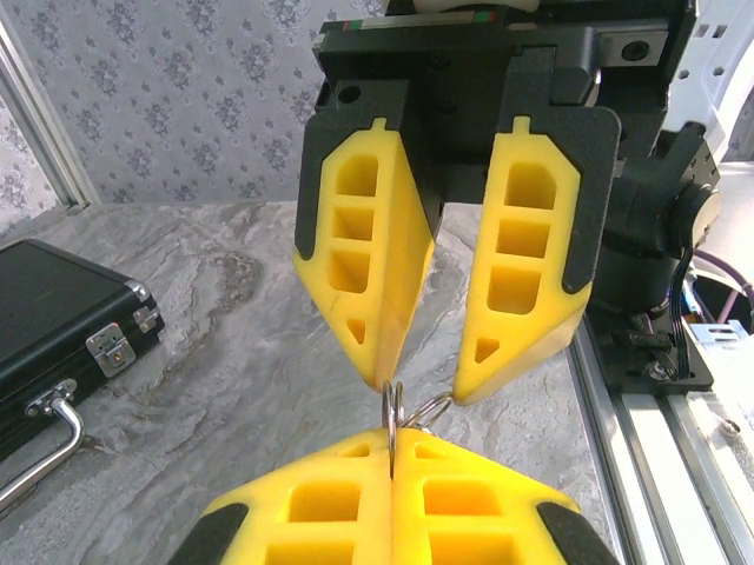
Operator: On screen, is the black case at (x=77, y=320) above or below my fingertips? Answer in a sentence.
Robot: The black case at (x=77, y=320) appears above the fingertips in the picture.
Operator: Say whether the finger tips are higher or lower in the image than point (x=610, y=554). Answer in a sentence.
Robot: In the image, the finger tips appear higher than point (x=610, y=554).
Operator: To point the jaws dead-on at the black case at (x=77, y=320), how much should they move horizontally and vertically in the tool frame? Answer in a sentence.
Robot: Move the gripper 0.236 meters to the left and 0.103 meters down.
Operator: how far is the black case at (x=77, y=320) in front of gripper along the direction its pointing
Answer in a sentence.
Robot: It's 0.229 meters.
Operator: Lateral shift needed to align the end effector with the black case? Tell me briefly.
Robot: Looks like 0.236 meters to the left.
